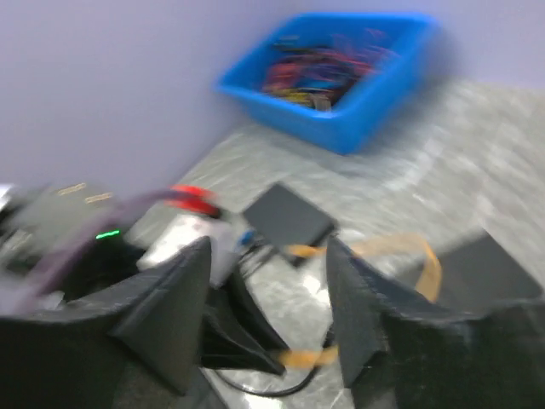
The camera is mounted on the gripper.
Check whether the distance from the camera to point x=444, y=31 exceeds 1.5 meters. No.
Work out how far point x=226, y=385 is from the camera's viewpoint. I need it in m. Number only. 0.460
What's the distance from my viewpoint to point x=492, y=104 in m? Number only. 0.577
